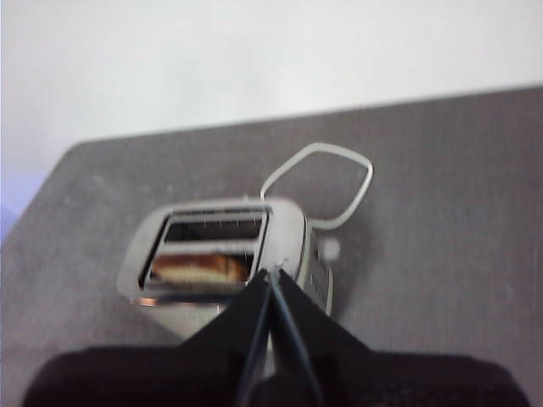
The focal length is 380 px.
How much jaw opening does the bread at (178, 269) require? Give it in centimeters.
I'd put it at 3.5cm.
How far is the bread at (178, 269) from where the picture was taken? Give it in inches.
The depth is 18.7in.
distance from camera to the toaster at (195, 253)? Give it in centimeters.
The toaster at (195, 253) sits about 48.0cm away.
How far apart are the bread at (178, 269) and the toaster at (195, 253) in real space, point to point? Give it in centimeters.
I'd say 2.8cm.
